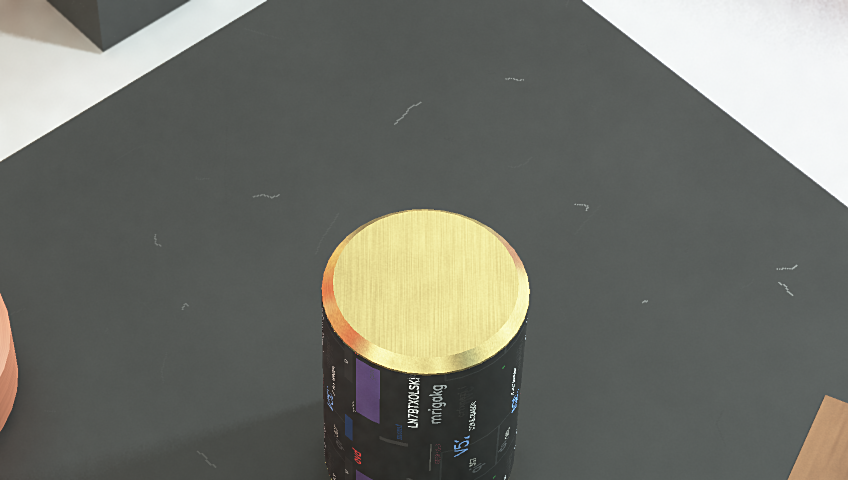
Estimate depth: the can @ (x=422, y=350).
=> Estimated at 32 in.
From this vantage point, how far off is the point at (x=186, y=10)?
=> Its depth is about 89 in.
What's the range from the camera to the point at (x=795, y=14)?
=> Roughly 89 in.
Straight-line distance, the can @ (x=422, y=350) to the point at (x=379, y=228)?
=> Best guess: 2 in.
